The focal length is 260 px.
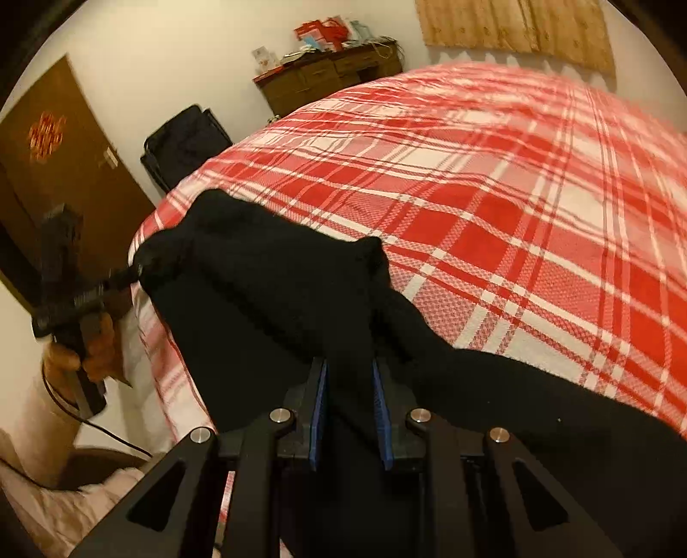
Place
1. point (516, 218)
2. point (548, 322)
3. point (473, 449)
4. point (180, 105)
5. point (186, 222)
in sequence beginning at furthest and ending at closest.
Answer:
1. point (180, 105)
2. point (186, 222)
3. point (516, 218)
4. point (548, 322)
5. point (473, 449)

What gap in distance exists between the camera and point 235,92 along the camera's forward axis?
1430 millimetres

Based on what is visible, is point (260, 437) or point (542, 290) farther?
point (542, 290)

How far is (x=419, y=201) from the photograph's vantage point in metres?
0.18

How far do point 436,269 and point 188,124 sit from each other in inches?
75.99

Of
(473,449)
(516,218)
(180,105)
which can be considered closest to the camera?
(473,449)

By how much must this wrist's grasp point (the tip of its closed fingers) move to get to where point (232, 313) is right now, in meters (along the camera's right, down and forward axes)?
(-0.077, -0.023, 0.035)

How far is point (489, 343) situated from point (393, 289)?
0.06 m

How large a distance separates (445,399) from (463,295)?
0.182 feet

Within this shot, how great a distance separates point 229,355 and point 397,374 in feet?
0.33

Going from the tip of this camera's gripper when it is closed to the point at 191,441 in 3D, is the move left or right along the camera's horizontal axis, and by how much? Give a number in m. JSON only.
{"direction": "left", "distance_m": 0.045}

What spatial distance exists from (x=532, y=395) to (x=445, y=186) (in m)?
0.16

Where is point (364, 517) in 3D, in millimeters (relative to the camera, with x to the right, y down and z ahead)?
(8, 95, 82)

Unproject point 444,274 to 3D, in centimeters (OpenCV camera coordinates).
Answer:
(5.4, -1.0, 13.8)

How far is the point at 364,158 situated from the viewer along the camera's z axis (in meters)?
0.25

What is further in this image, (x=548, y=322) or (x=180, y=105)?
(x=180, y=105)

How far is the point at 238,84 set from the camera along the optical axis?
1.40m

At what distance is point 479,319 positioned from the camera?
0.381 ft

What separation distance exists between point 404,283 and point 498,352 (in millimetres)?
63

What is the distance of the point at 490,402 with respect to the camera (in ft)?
0.30

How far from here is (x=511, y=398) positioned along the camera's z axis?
9.1 cm

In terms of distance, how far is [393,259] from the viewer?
0.16m

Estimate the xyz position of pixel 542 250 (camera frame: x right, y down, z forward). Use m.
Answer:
(0.118, -0.025, 0.125)

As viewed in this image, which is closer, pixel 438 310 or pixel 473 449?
pixel 473 449

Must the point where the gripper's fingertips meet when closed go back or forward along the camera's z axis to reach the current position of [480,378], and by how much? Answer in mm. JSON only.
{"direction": "back", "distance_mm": 30}

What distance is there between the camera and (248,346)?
150 millimetres

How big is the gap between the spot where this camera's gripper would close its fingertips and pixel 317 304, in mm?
36
